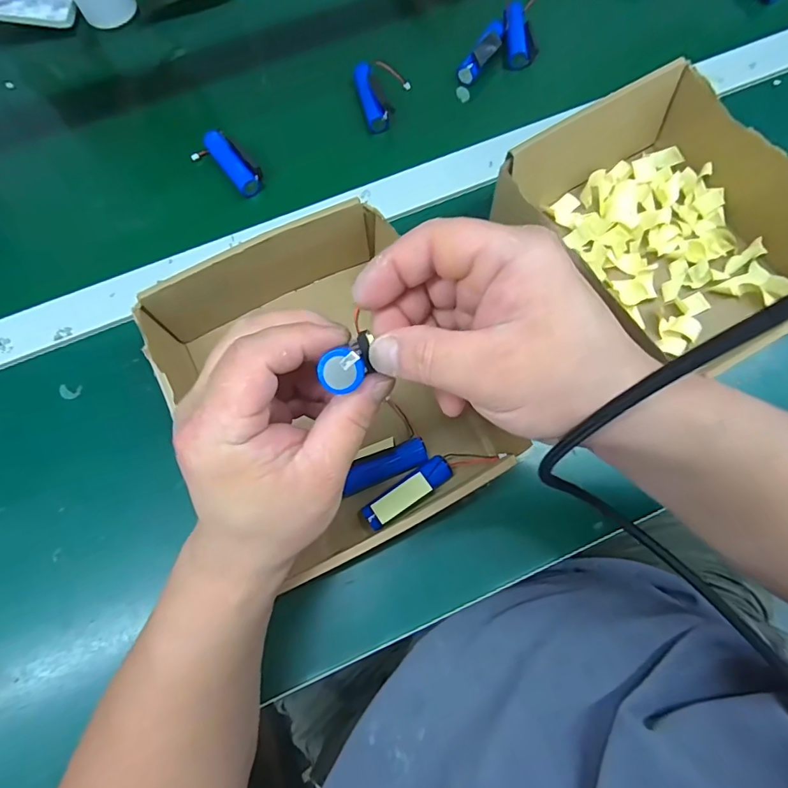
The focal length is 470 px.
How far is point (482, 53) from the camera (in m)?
0.432
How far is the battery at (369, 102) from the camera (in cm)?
42.7
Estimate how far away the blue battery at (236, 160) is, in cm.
40.6
